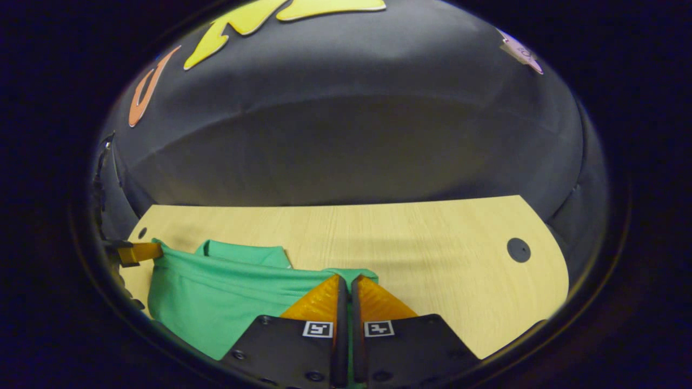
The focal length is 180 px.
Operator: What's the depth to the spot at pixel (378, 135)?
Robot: 20.4 cm
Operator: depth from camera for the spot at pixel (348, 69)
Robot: 14.4 cm
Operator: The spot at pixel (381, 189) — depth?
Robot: 26.9 cm
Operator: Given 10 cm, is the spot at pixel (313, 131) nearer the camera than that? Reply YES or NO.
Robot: NO
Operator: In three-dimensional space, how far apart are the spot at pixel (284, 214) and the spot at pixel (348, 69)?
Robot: 25.8 cm
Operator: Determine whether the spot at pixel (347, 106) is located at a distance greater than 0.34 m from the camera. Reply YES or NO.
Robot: NO
